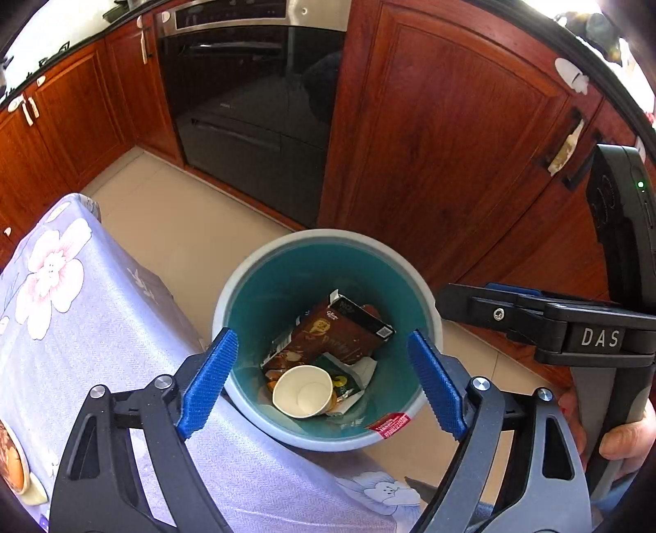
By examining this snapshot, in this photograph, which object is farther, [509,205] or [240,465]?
[509,205]

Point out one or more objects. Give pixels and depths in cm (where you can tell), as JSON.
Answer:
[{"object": "cloth-covered table", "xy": [82, 320]}, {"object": "brown carton", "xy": [340, 332], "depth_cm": 32.1}, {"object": "teal bin", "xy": [328, 263], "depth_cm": 31.6}, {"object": "paper cup", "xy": [302, 392], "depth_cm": 29.6}]

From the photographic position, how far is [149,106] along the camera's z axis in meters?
0.628

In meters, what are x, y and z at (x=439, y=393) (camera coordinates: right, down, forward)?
(0.043, 0.046, 0.076)

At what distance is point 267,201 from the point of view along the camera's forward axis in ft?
2.340

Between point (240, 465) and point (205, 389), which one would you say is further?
point (240, 465)

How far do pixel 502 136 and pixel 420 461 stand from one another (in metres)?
0.758

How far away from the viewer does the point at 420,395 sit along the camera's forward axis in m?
0.203

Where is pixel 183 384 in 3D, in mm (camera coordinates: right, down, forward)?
(-46, 40, 69)

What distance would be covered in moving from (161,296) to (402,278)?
0.388 meters

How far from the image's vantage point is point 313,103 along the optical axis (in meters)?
0.387

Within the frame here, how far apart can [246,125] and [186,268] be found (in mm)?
475

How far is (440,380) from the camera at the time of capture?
7.6cm

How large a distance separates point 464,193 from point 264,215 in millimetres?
647

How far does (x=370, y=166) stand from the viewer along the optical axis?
433mm

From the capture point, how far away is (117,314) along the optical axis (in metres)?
0.163

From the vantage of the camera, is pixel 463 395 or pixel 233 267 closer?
pixel 463 395

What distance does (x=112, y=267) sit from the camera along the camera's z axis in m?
0.195
